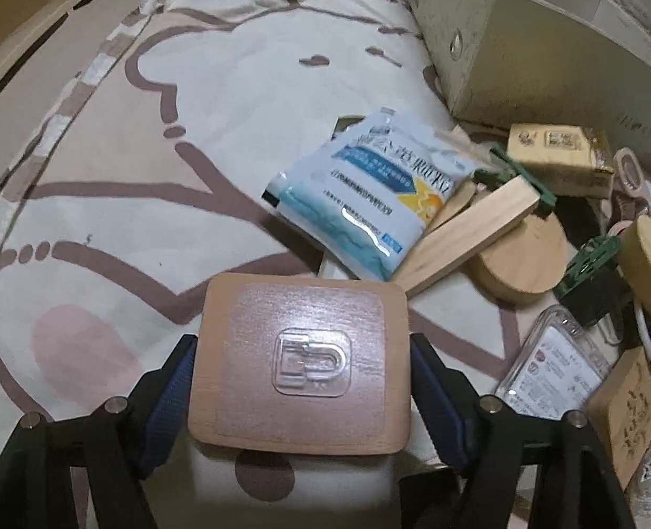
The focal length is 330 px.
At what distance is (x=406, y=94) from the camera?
8.54 inches

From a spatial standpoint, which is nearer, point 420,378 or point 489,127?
point 420,378

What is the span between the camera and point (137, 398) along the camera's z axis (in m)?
0.073

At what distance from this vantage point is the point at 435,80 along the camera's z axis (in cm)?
23.2

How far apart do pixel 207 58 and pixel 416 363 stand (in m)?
0.262

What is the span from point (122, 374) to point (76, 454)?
6.6 cm

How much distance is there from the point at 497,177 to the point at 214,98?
18.6 centimetres

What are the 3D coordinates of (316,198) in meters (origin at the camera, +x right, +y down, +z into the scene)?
(-0.004, -0.028, 0.137)

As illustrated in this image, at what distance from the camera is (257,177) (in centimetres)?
16.7

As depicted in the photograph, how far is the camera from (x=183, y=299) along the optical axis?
0.133 meters

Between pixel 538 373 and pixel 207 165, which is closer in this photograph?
pixel 538 373

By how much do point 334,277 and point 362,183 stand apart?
44 mm

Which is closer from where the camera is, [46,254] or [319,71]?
[46,254]

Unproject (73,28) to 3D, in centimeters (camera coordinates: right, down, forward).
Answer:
(-38.1, -36.5, 28.2)

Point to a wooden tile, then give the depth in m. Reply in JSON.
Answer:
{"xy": [298, 363], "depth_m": 0.102}

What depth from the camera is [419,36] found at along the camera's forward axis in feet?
0.865

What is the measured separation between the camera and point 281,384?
0.099m

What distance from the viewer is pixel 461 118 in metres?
0.213
